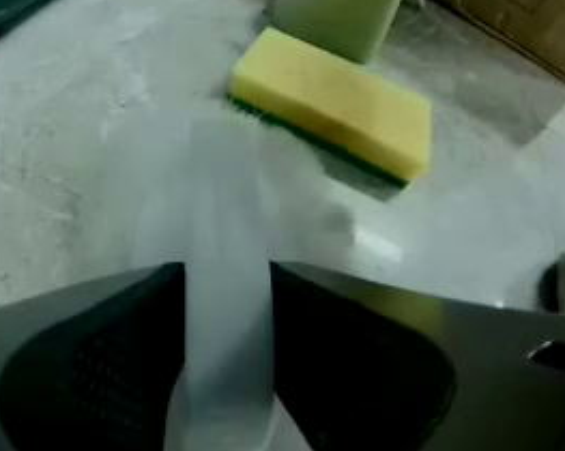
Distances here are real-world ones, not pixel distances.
direct distance pixel (486, 31)–pixel (93, 202)	59.0 centimetres
pixel (467, 239) camera depth	23.3 centimetres
pixel (129, 190) depth estimate	17.5 centimetres
closest between pixel (486, 31) and pixel (93, 202)	Pixel (93, 202)
pixel (503, 91) rearward offset from pixel (293, 26)	8.1 centimetres
